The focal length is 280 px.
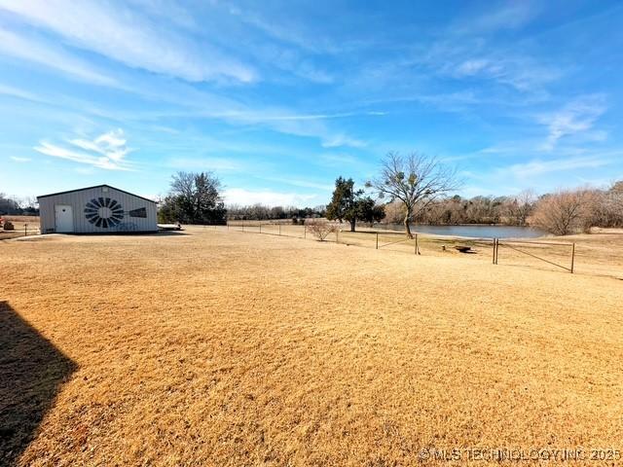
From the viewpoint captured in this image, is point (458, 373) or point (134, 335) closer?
point (458, 373)

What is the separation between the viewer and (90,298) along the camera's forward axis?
517 cm

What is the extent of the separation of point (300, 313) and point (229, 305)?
4.25 ft

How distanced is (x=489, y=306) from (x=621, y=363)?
1.98 meters

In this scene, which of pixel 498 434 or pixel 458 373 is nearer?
pixel 498 434

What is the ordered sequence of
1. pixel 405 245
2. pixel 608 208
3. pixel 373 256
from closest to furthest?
pixel 373 256 < pixel 405 245 < pixel 608 208

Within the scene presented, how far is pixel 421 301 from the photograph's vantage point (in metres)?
5.57

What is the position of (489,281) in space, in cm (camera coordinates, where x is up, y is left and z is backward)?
(-127, -467, -741)

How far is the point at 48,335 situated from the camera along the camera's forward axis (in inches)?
143

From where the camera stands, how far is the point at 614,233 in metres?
26.8

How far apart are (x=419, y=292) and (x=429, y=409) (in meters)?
4.01

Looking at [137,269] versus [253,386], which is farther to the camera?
[137,269]

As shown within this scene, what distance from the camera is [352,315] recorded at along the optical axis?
467cm

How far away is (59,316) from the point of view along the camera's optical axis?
13.9ft

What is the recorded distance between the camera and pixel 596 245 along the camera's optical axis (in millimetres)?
18562

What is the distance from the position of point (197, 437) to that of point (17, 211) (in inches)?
3835

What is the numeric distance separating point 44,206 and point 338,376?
26256 mm

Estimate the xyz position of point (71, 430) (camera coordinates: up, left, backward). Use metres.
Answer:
(-1.49, 1.81, -2.12)

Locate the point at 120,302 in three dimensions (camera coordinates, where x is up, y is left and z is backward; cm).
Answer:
(-122, 340, -502)

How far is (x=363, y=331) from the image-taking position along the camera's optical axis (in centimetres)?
405

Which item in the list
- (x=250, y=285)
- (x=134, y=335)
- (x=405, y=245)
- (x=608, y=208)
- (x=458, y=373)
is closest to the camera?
(x=458, y=373)

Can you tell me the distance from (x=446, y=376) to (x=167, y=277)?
20.9ft

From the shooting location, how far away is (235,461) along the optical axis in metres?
1.90
